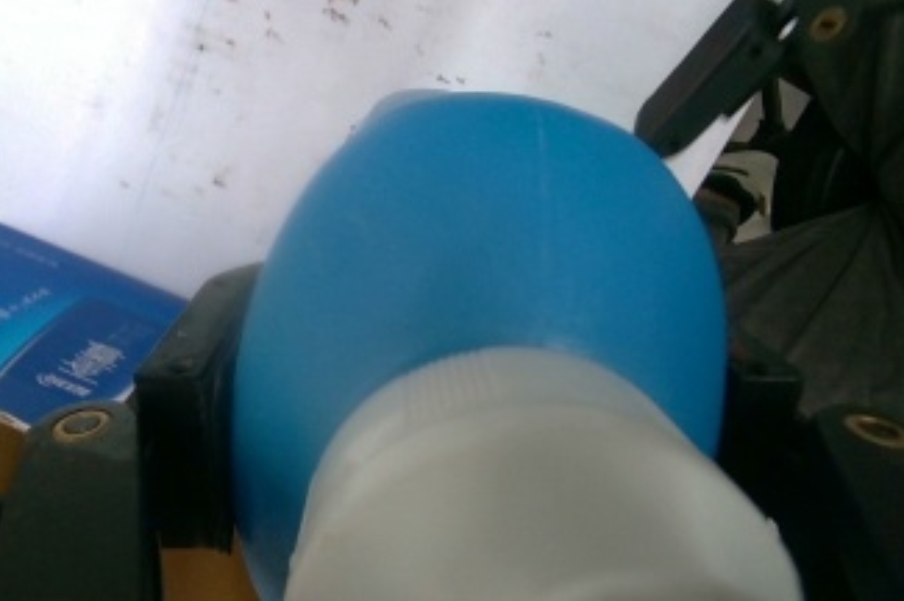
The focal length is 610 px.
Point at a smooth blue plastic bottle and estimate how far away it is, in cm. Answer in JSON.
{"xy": [496, 229], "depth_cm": 7.1}
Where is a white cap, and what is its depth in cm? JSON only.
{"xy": [513, 485], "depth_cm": 4.8}
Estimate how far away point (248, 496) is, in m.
0.079
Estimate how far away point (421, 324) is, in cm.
6.9
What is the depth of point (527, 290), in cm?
6.9
